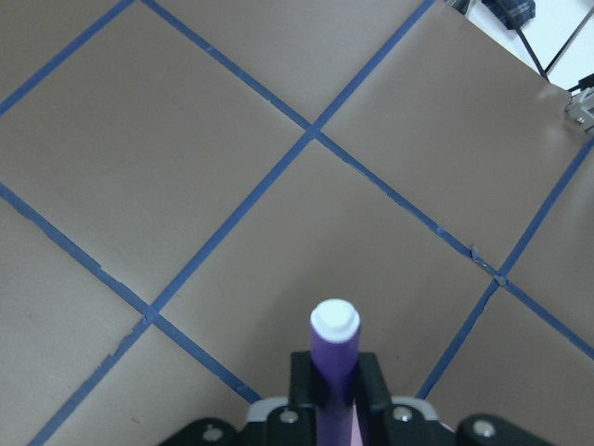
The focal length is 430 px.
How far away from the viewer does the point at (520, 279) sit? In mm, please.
445 mm

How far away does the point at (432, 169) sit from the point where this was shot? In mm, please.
459 mm

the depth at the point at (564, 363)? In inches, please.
17.0 in

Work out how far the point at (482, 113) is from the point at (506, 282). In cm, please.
18.9 cm

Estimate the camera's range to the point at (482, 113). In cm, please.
48.3 cm

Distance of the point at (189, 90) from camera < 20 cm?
No

